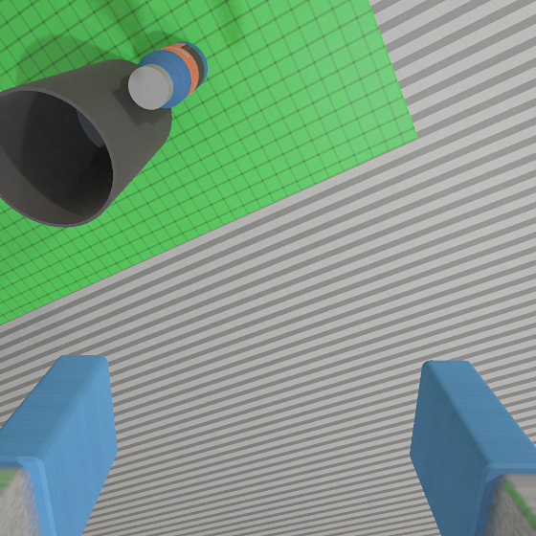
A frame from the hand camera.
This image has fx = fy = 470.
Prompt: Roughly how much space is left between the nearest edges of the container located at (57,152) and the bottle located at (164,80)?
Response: 7 mm

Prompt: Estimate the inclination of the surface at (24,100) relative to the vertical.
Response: 1 deg

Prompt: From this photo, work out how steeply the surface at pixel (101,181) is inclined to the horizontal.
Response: 89 deg

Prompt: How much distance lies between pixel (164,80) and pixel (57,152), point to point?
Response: 146 mm

